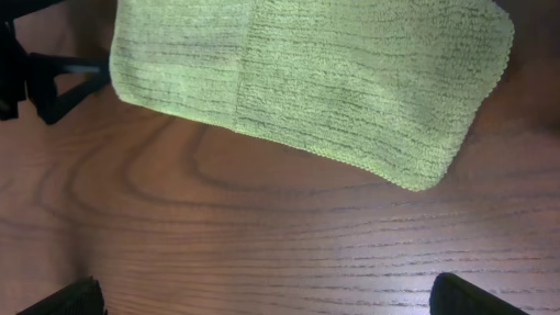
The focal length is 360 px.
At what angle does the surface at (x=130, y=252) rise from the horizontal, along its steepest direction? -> 0°
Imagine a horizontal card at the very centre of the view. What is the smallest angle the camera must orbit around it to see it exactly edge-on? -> 56°
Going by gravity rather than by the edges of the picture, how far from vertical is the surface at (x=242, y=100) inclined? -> 89°
